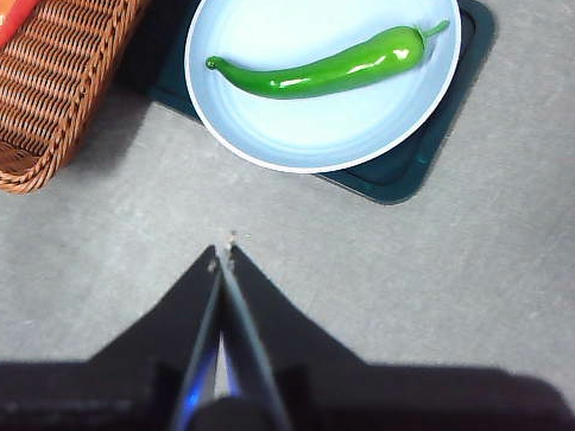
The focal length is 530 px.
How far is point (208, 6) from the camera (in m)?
0.43
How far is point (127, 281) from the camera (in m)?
0.42
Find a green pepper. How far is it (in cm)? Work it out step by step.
Position in the image: (393, 51)
Edges: (229, 81), (425, 50)
Span in the image = sqrt((425 - 229)**2 + (81 - 50)**2) = 198 px
Physical span ~ 14.0 cm
Depth = focal length * physical span / span in the image = 530 * 14.0 / 198 = 37.5 cm
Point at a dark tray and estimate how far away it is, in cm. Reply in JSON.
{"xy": [387, 178], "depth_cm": 37.4}
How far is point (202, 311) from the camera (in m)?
0.09
